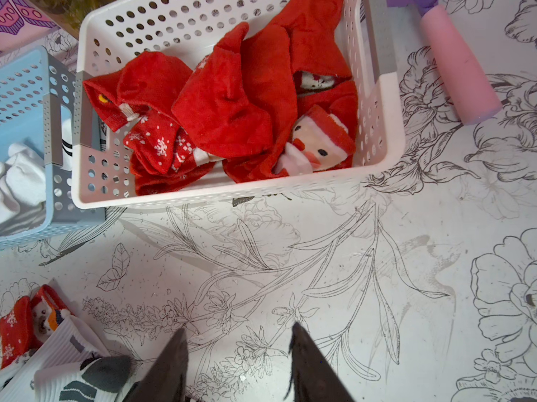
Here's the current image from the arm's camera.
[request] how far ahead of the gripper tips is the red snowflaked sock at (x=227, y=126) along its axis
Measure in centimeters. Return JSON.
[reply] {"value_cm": 14.6}
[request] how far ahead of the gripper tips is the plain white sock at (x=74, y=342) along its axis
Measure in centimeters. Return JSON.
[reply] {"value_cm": 13.6}
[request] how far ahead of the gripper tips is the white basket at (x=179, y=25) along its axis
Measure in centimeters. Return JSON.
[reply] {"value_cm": 27.8}
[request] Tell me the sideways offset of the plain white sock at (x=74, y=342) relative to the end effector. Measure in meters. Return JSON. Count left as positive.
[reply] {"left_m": 0.209}
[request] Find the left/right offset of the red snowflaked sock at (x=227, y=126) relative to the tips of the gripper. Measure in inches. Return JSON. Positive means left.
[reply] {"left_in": 0.4}
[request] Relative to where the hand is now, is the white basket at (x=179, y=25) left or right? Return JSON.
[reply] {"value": "left"}
